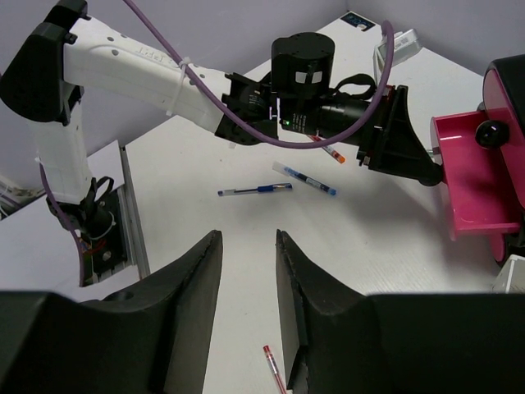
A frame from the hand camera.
Q1. Is it the blue pen at (280,186) or the black knob that's closer to the gripper fingers?
A1. The black knob.

